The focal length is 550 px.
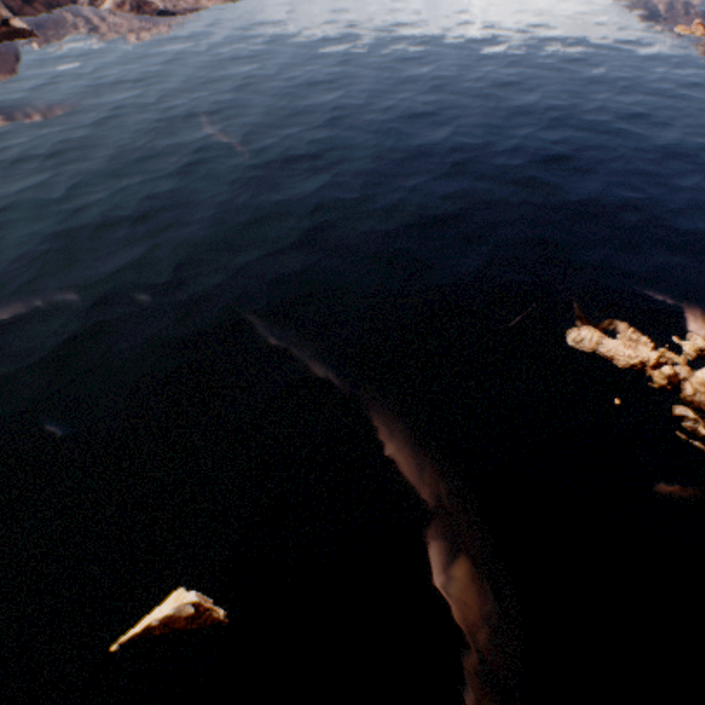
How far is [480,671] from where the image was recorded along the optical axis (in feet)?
72.1

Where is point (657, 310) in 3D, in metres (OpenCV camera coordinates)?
(21.85, -2.99, 37.93)

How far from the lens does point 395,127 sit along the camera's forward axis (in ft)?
218

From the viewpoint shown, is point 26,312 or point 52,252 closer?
point 26,312

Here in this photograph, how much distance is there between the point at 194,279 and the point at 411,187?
23422mm

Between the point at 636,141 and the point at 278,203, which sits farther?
the point at 636,141

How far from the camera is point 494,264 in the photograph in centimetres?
4319

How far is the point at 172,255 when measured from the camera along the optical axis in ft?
150

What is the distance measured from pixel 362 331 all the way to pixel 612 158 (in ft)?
132

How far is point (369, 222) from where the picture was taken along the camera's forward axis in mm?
48809

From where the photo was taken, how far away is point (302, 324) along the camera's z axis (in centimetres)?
3840

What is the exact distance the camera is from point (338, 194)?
5304cm

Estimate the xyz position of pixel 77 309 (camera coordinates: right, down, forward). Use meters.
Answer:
(-19.26, -3.16, 40.68)

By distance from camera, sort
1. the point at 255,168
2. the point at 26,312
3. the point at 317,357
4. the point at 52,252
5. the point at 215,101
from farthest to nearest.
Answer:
1. the point at 215,101
2. the point at 255,168
3. the point at 52,252
4. the point at 26,312
5. the point at 317,357

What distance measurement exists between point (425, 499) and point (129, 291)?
2722 cm

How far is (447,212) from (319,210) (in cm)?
1180

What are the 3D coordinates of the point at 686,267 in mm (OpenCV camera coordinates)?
(26714, -6792, 41914)

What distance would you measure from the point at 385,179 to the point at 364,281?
18.4 metres

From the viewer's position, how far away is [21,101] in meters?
76.2

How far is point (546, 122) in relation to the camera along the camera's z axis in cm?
6698

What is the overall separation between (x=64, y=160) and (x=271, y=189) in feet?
78.9

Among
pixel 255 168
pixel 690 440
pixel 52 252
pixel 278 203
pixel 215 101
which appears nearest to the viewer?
pixel 690 440

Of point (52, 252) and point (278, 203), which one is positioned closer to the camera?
point (52, 252)
